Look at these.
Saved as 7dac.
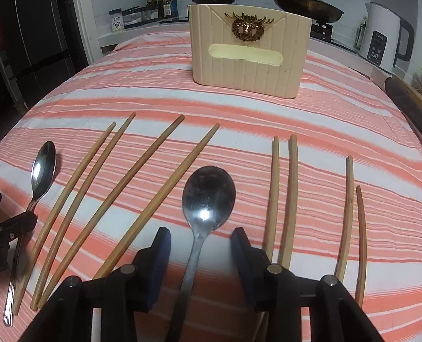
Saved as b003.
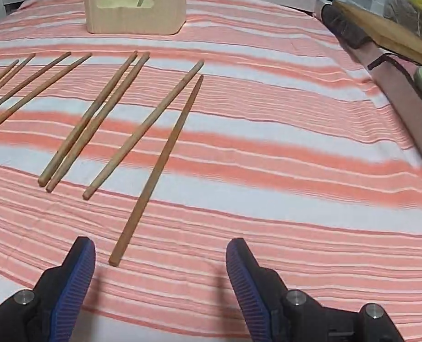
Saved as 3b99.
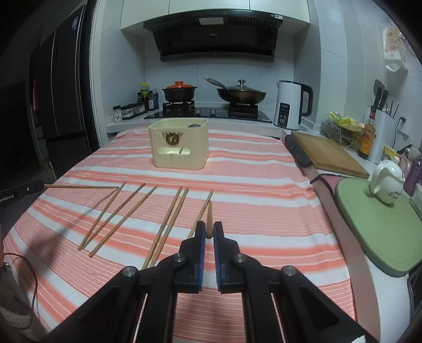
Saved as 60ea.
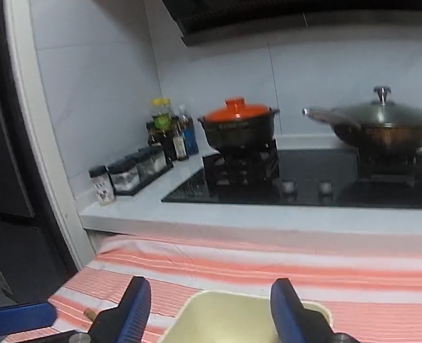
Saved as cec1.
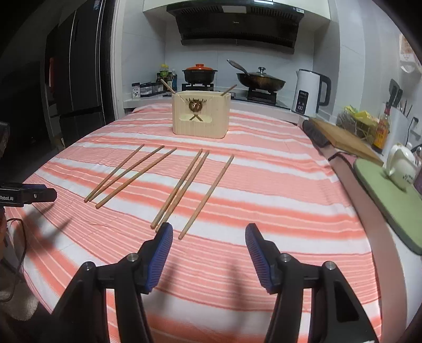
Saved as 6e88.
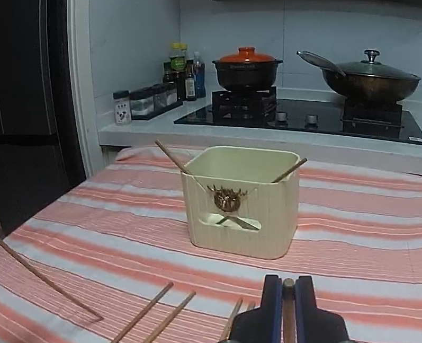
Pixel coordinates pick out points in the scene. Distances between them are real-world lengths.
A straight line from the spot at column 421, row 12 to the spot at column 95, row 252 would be 51.1 in long.
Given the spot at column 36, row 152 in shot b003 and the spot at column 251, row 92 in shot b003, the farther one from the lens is the spot at column 251, row 92 in shot b003.
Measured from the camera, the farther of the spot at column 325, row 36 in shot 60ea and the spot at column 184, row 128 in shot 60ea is the spot at column 184, row 128 in shot 60ea.
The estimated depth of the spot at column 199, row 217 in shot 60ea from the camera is 25.9 in.
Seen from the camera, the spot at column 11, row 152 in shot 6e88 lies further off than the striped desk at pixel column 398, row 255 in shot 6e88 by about 32.9 in.
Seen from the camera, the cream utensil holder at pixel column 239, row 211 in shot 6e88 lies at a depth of 17.5 in.
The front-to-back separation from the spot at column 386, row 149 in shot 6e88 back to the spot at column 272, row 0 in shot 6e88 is 19.6 in.
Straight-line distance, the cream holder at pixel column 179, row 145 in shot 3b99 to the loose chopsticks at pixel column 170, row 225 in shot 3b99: 8.9 in.
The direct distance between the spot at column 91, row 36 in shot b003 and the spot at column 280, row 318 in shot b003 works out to 18.2 in.
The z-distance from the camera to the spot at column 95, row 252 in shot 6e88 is 20.2 in.
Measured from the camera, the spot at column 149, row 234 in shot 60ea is 27.1 in away.
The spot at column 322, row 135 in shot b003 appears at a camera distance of 9.9 in.
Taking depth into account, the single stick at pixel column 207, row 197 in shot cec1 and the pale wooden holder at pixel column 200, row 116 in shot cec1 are 10.3 in apart.
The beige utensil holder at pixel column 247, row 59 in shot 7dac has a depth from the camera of 8.5 in.
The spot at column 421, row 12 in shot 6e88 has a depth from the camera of 37.1 in.
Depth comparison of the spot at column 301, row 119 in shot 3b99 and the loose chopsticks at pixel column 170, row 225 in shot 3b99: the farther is the spot at column 301, row 119 in shot 3b99.
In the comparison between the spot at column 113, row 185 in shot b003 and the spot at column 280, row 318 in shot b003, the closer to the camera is the spot at column 280, row 318 in shot b003.
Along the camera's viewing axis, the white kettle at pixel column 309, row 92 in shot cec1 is 22.4 in out.
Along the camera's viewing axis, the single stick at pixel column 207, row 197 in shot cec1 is 9.9 in out.
